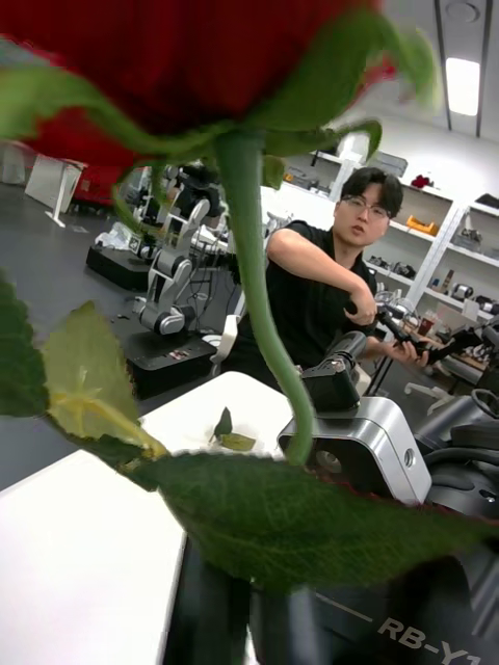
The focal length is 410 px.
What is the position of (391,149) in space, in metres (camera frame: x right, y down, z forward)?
(1.860, -2.381, 5.231)

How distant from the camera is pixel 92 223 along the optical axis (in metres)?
5.789

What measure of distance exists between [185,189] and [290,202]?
3.500ft

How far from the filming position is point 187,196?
2.175m

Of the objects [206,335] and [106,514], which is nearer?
[106,514]

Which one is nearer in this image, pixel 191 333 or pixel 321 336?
pixel 321 336

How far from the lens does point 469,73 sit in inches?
145.40

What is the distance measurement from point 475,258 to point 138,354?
4.217 meters

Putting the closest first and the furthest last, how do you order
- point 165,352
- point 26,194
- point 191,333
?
point 165,352 < point 191,333 < point 26,194

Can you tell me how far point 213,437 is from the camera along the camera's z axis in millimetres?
727

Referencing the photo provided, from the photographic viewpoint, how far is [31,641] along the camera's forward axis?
0.350m

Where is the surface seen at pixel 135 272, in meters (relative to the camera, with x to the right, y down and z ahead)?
(-1.026, -0.555, 3.750)

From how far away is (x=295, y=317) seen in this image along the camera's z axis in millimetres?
1339

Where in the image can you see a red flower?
(157, 52)

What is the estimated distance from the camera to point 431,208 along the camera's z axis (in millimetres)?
4974

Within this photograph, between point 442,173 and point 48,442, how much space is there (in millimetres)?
5252

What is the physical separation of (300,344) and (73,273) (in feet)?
9.470

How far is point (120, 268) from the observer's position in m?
3.789
